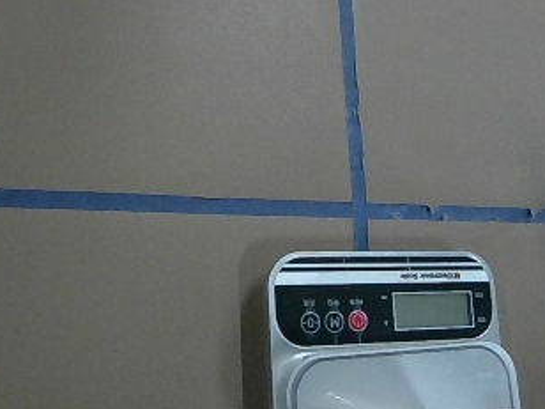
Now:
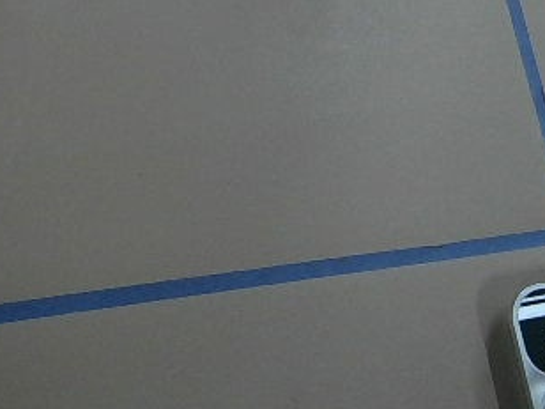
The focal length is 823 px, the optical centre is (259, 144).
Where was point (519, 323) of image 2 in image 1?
[274, 287]
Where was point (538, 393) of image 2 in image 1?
[279, 363]
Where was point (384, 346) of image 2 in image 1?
[129, 291]
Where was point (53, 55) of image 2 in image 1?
out of view
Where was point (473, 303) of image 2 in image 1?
[235, 262]
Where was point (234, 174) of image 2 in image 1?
out of view
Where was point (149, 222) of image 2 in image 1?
out of view
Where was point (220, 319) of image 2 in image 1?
out of view
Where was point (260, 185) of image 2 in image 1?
[26, 101]
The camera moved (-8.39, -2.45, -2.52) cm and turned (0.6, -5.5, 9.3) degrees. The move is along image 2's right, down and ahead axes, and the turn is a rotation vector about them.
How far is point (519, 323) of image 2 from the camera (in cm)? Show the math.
Same point in image 1: (274, 287)
Lens distortion: small
Corrected for the turn = (274, 287) rotated by (-0.6, 5.5, -9.3) degrees = (377, 286)
Parallax in x = 377 − 519 = -142 px
Pixels from centre = 377 − 259 = 118 px
Depth = (focal length × move right − pixels from centre × move ahead) ÷ parallax = (823 × (-8.39) − 118 × (-2.52)) ÷ (-142) = (-6904.97 − (-297.36)) ÷ (-142) = -6607.61 ÷ (-142) = 46.5 cm
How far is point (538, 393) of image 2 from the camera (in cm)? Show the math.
Same point in image 1: (279, 363)
Lens distortion: small
Corrected for the turn = (279, 363) rotated by (-0.6, 5.5, -9.3) degrees = (395, 362)
Parallax in x = 395 − 538 = -143 px
Pixels from centre = 395 − 259 = 136 px
Depth = (focal length × move right − pixels from centre × move ahead) ÷ parallax = (823 × (-8.39) − 136 × (-2.52)) ÷ (-143) = (-6904.97 − (-342.72)) ÷ (-143) = -6562.25 ÷ (-143) = 45.9 cm
